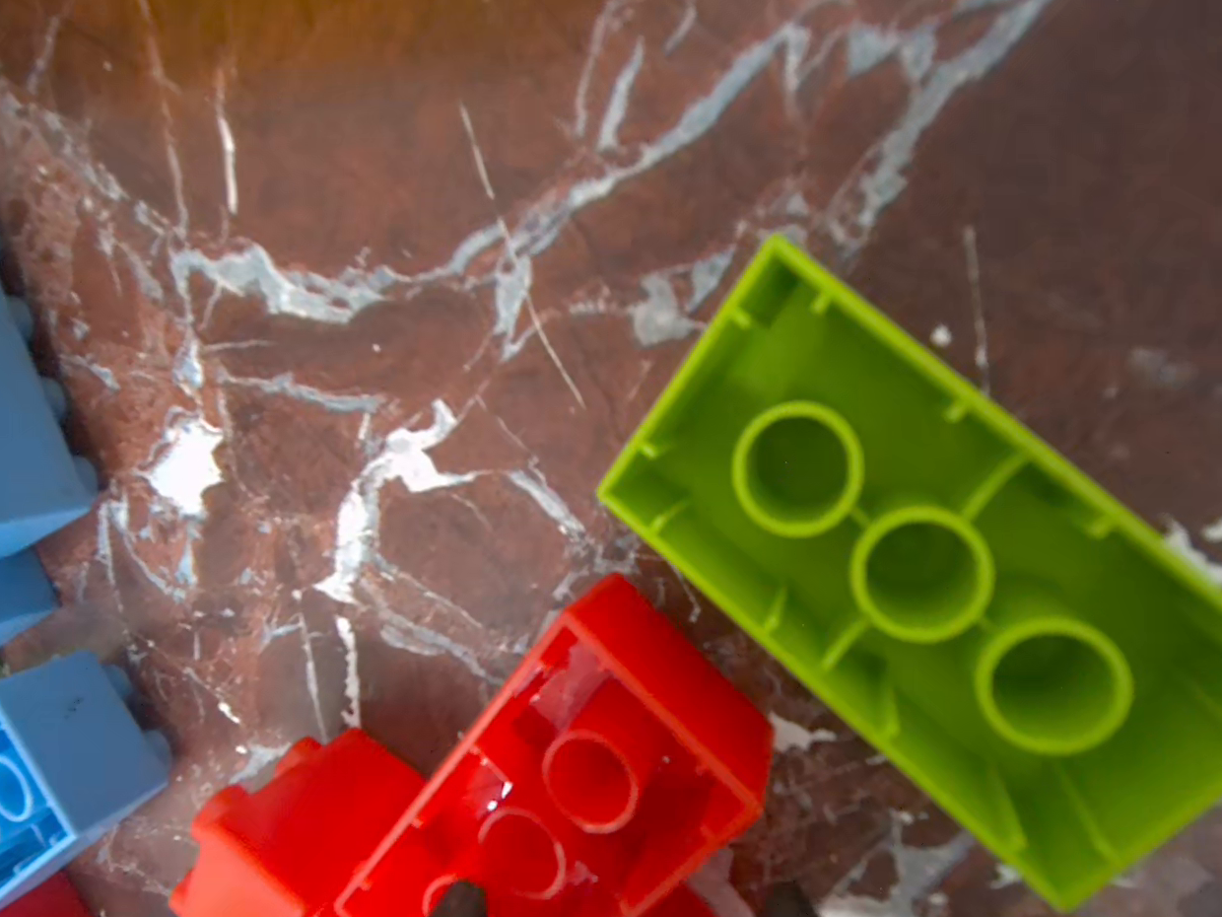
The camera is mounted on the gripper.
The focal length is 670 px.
required jaw opening for the lime green lego near (1076, 691) (centimetres) = 3.2
range to the lime green lego near (1076, 691) (centimetres) = 6.9
camera-to-blue brick near (44, 761) distance (centimetres) = 12.5
straight-line distance the lime green lego near (1076, 691) to the blue brick near (44, 761) (centimetres) = 16.7
